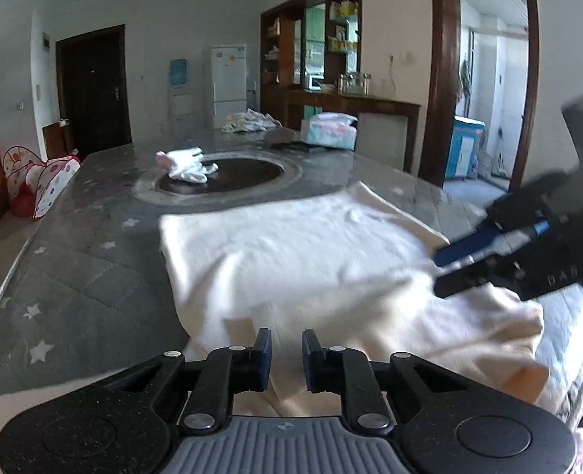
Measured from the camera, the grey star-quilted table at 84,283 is 0.24 meters away.
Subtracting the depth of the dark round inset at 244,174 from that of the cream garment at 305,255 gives -0.24 meters.
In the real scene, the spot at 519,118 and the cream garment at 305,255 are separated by 4.20 meters, point to point.
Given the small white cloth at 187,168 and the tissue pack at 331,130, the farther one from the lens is the tissue pack.
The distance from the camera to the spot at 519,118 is 2.79 meters.
